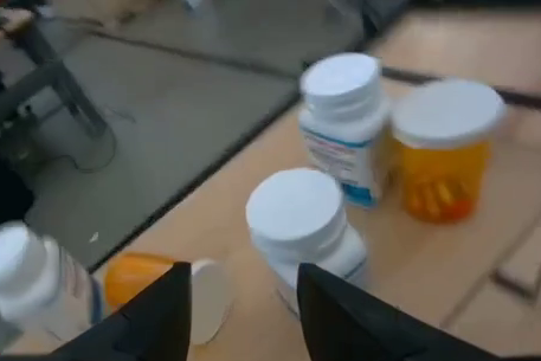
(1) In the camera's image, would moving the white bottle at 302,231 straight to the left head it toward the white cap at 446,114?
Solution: No.
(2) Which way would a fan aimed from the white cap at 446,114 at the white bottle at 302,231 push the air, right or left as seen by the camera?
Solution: Left.
